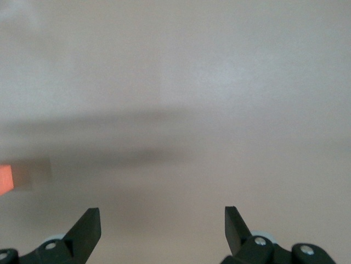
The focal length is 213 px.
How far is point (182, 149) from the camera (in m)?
0.495
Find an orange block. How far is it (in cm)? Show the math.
Location: (5, 179)
Edges: (6, 164), (6, 192)
Apparent size = 192 - 164 = 28 px
Physical size ~ 7.1 cm
Distance from the camera = focal length * physical size / apparent size = 213 * 7.1 / 28 = 54.0 cm
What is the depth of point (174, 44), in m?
0.456
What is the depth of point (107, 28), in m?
0.460
